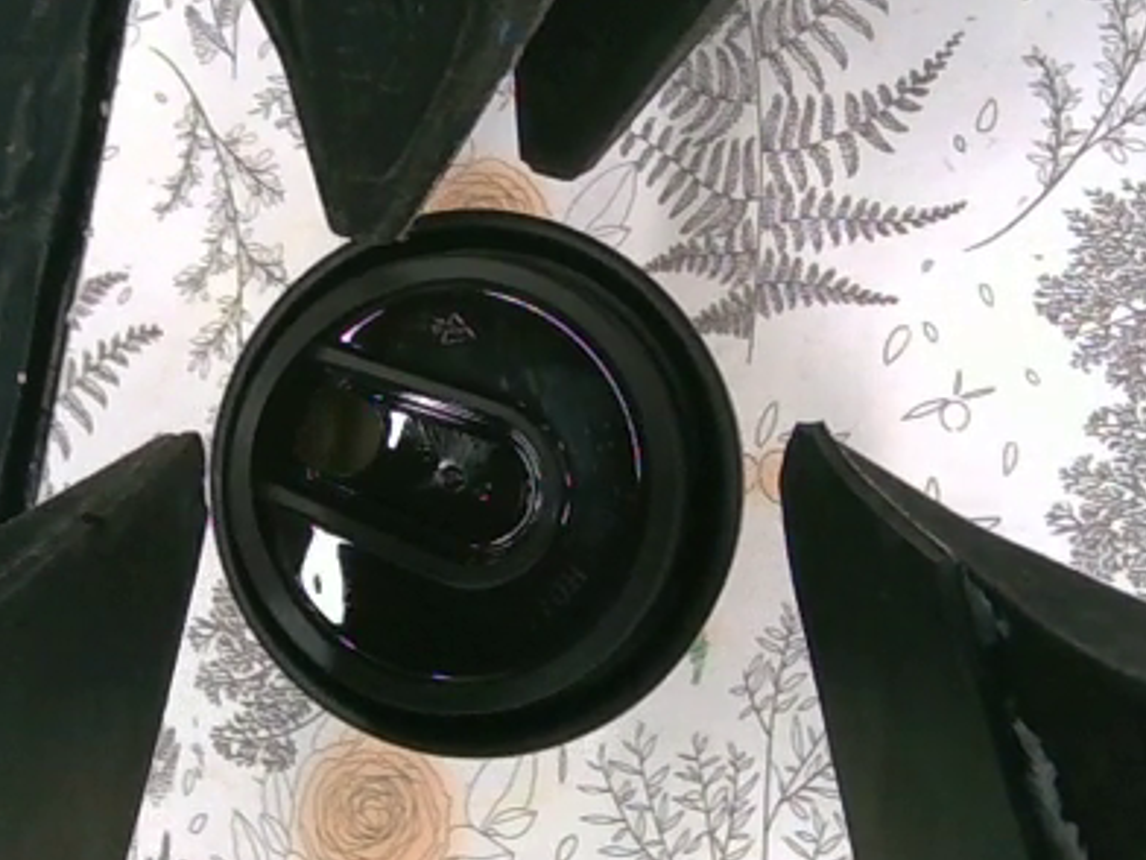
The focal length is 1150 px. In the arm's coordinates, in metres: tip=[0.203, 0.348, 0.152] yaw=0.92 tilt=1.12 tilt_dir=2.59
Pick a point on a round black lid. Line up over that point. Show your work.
Round black lid: at (477, 481)
Spot straight below the gripper: (532, 480)
Error right in the picture ≈ -0.009 m
Error up in the picture ≈ 0.000 m
Picture right, in the arm's axes = (cos(yaw), sin(yaw)) = (cos(0.92), sin(0.92)) = (0.606, 0.796)
Picture up, in the arm's axes = (-sin(yaw), cos(yaw)) = (-0.796, 0.606)
Move = error right · picture right + error up · picture up = -0.009 · (0.606, 0.796) + 0.000 · (-0.796, 0.606) = (-0.005, -0.007) m
New position = tip + move = (0.203, 0.348) + (-0.005, -0.007) = (0.198, 0.341) m
Length of the move = √((-0.005)² + (-0.007)²) = 0.009 m
Lined up before moving (within 0.02 m)? 0.009 < 0.02, so yes
